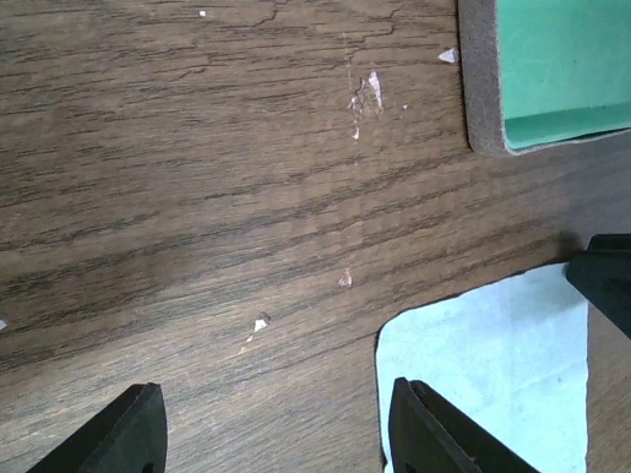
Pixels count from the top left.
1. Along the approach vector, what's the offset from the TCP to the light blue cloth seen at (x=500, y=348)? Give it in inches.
Roughly 3.7 in
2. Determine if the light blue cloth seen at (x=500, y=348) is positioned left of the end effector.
No
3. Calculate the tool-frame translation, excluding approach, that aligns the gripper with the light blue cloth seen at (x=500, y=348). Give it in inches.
Right 3.7 in, down 2.3 in
